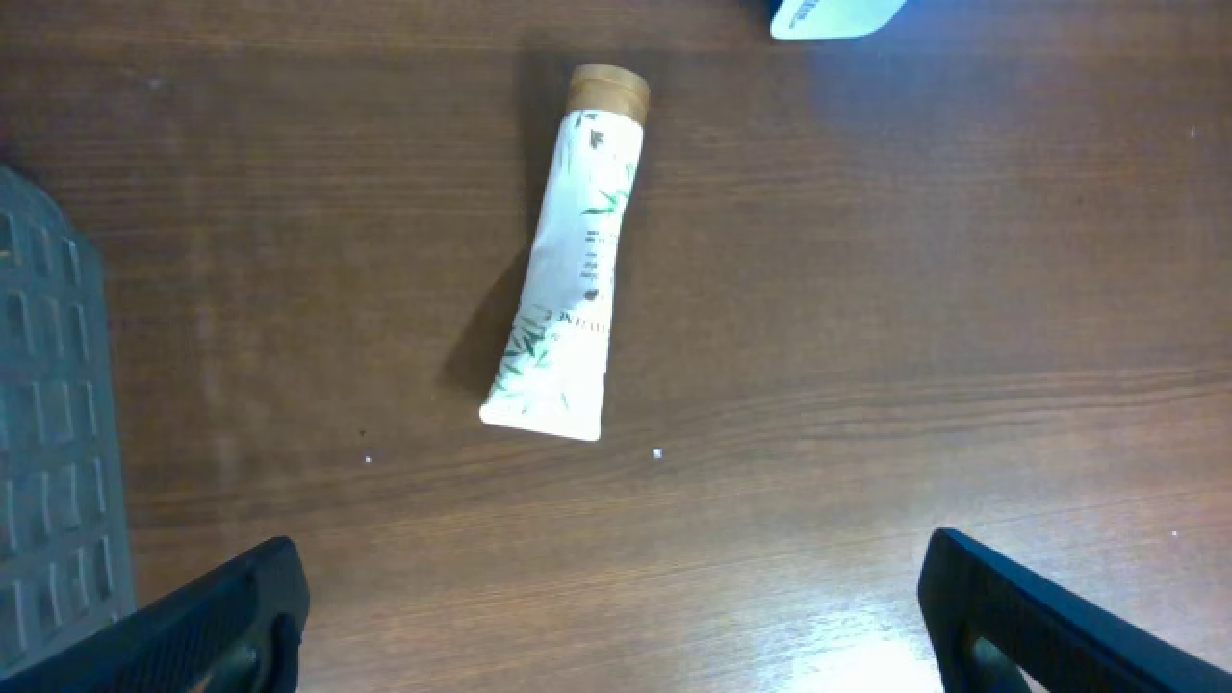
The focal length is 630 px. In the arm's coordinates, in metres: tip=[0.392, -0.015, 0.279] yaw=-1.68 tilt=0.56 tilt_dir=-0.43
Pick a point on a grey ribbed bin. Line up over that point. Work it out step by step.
Grey ribbed bin: at (66, 570)
Where the gripper would land: (521, 437)
Offset right in the picture ~ -0.190 m
Offset up in the picture ~ -0.050 m
Picture right, in the arm's axes = (cos(yaw), sin(yaw)) = (cos(-1.68), sin(-1.68)) = (-0.109, -0.994)
Picture up, in the arm's axes = (-sin(yaw), cos(yaw)) = (0.994, -0.109)
Move = offset right * picture right + offset up * picture up = -0.190 * (-0.109, -0.994) + (-0.050) * (0.994, -0.109) = (-0.029, 0.194) m
Target = tip + move = (0.392, -0.015) + (-0.029, 0.194) = (0.363, 0.179) m
Distance to move = sqrt((-0.029)**2 + 0.194**2) = 0.196 m
Lined up already (within 0.02 m)? 0.196 >= 0.02, so no
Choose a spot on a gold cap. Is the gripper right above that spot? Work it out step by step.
Gold cap: at (605, 87)
Where the gripper would land: (521, 437)
Offset right in the picture ~ 0.039 m
Offset up in the picture ~ 0.197 m
Picture right, in the arm's axes = (cos(yaw), sin(yaw)) = (cos(-1.68), sin(-1.68)) = (-0.109, -0.994)
Picture up, in the arm's axes = (-sin(yaw), cos(yaw)) = (0.994, -0.109)
Move = offset right * picture right + offset up * picture up = 0.039 * (-0.109, -0.994) + 0.197 * (0.994, -0.109) = (0.192, -0.060) m
Target = tip + move = (0.392, -0.015) + (0.192, -0.060) = (0.584, -0.075) m
Distance to move = sqrt(0.192**2 + (-0.060)**2) = 0.201 m
Lined up (within 0.02 m)? 0.201 >= 0.02, so no
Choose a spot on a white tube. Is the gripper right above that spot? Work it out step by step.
White tube: at (545, 397)
Where the gripper would land: (521, 437)
Offset right in the picture ~ 0.011 m
Offset up in the picture ~ 0.024 m
Picture right, in the arm's axes = (cos(yaw), sin(yaw)) = (cos(-1.68), sin(-1.68)) = (-0.109, -0.994)
Picture up, in the arm's axes = (-sin(yaw), cos(yaw)) = (0.994, -0.109)
Move = offset right * picture right + offset up * picture up = 0.011 * (-0.109, -0.994) + 0.024 * (0.994, -0.109) = (0.023, -0.014) m
Target = tip + move = (0.392, -0.015) + (0.023, -0.014) = (0.415, -0.029) m
Distance to move = sqrt(0.023**2 + (-0.014)**2) = 0.027 m
Lined up (within 0.02 m)? 0.027 >= 0.02, so no
